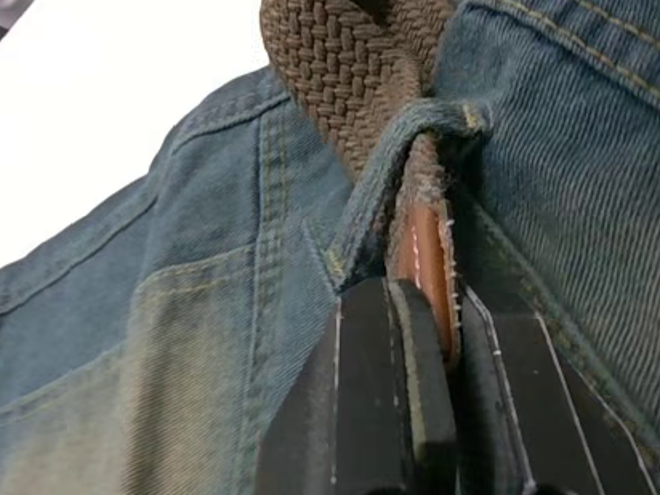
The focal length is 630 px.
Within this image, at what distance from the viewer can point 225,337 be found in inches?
6.70

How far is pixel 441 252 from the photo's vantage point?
0.094 metres

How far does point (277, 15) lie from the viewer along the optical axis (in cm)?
16.0

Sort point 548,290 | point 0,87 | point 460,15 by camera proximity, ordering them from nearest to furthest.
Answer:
1. point 548,290
2. point 460,15
3. point 0,87

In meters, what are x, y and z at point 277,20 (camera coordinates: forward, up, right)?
(0.160, 0.056, -0.013)

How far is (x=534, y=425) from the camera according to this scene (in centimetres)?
6.0

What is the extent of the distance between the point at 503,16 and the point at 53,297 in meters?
0.218

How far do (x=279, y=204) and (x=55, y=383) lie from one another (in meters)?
0.120

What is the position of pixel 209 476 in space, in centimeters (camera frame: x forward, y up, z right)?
(15.4, -5.6, -3.0)

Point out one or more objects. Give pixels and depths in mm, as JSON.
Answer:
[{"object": "braided belt", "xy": [346, 37], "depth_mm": 153}]

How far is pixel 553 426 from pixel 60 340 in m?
0.226

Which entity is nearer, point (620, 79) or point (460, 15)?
point (620, 79)

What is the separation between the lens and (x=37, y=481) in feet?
0.704

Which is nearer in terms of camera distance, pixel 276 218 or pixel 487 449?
pixel 487 449

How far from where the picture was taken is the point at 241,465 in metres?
0.149

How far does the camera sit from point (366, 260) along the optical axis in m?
0.117

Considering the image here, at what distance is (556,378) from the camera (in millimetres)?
65

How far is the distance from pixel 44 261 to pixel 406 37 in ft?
0.687
